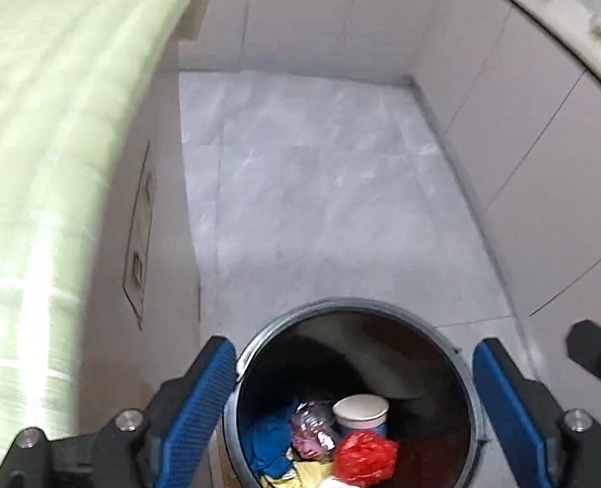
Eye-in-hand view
Can you tell me which is farther away, the spot at (37, 259) or the spot at (212, 110)?
The spot at (212, 110).
When you look at this picture and think about how far things are from the camera, which would you say is nearer, the spot at (204, 60) or the spot at (66, 364)?
The spot at (66, 364).
Is the spot at (95, 233) nearer to the camera than the spot at (227, 228), or the other way round?
The spot at (95, 233).
Checking: how far is the spot at (596, 162) from my camera right now, in cm?
79 cm.
